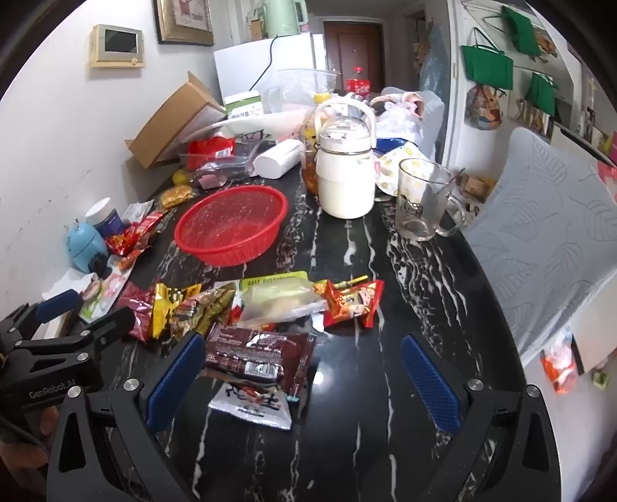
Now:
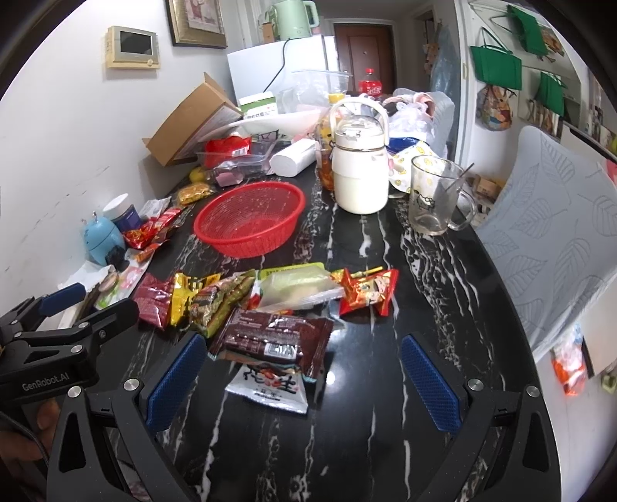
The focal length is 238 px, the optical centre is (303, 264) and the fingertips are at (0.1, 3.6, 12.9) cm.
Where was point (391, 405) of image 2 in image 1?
[377, 419]
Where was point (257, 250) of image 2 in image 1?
[238, 259]
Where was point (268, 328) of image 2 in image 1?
[249, 346]
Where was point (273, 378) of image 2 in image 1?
[255, 395]
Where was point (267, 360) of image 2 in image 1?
[248, 378]
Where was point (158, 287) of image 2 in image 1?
[139, 297]
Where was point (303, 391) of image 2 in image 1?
[286, 407]
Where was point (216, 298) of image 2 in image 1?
[196, 313]
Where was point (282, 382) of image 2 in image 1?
[265, 399]
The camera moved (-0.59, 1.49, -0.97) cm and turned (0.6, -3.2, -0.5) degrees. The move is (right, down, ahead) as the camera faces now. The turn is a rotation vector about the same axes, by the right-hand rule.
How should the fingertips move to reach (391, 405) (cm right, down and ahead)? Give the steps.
Same point in image 1: (377, 419)
Lens distortion: too large to triangulate
Depth by eye: about 18.4 cm
Right of the camera: about 8.3 cm
Down from the camera: about 13.3 cm
Offset = (right, down, depth) - fingertips = (8.3, 13.3, 18.4) - (0.1, 3.6, 12.9) = (8.2, 9.7, 5.5) cm
Between the fingers? no
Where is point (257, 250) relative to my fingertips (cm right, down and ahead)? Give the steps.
Same point in image 1: (238, 259)
Lens distortion: small
Without the rotation = (238, 259) rotated by (-0.6, 3.2, 0.5) degrees = (252, 261)
Parallax in y = 261 - 250 = 11 px
Pixels from centre = 261 - 264 = -3 px
Depth = (focal length * move down - pixels from centre * move ahead) / parallax = (238 * 1.49 - (-3) * (-0.97)) / 11 = (354.62 - 2.91) / 11 = 351.71 / 11 = 32.0 cm
Right of the camera = (x - centre x) * depth / focal length = (257 - 303) * 32.0 / 238 = -6.2 cm
Down from the camera = (y - centre y) * depth / focal length = (250 - 264) * 32.0 / 238 = -1.9 cm
Offset = (right, down, depth) - fingertips = (-6.2, -1.9, 32.0) - (0.1, 3.6, 12.9) = (-6.3, -5.5, 19.1) cm
Between the fingers? no
